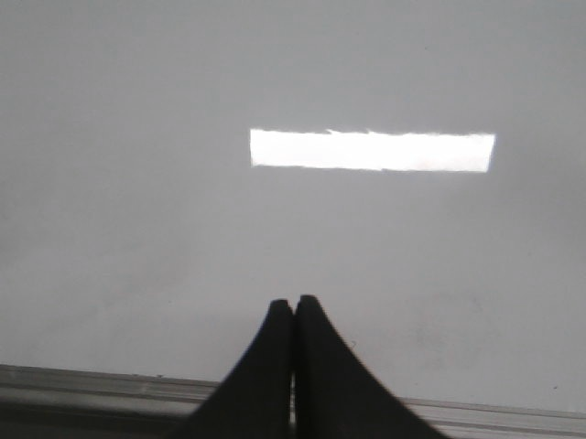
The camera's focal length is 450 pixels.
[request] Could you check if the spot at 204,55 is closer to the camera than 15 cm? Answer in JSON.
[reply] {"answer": false}
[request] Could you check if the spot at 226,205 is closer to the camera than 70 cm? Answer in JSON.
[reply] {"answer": true}
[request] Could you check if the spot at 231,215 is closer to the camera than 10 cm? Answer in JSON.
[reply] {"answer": false}
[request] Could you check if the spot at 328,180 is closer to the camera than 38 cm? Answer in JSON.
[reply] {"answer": true}
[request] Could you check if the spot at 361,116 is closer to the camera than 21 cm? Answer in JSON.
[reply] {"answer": false}
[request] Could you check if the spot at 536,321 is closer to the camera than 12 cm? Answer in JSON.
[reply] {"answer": false}
